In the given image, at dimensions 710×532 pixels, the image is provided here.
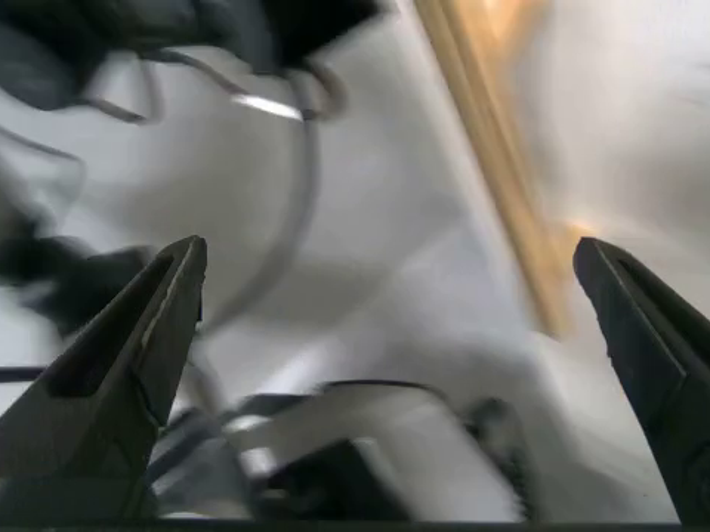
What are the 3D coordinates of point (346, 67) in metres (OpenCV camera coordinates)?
(-0.011, -0.270, 0.659)

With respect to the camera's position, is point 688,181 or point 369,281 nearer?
point 688,181

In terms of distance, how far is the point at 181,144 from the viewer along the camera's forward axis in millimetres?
635

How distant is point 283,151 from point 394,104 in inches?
7.13

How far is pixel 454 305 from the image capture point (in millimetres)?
866

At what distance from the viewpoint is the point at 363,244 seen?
872mm

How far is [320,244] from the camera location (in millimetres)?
825

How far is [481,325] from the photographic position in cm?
82.3

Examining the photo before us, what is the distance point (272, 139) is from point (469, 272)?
1.402 ft

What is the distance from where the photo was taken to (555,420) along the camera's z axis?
2.317 ft

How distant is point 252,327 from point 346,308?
0.189 meters

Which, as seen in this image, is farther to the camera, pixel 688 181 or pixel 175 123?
pixel 175 123

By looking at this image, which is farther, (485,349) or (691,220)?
(485,349)

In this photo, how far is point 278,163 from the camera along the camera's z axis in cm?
69.5

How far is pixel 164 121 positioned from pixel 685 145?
554 millimetres

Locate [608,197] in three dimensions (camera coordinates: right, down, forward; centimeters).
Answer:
(21.0, -5.7, 40.1)

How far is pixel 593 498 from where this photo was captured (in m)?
0.632

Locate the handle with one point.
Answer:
[485, 118]
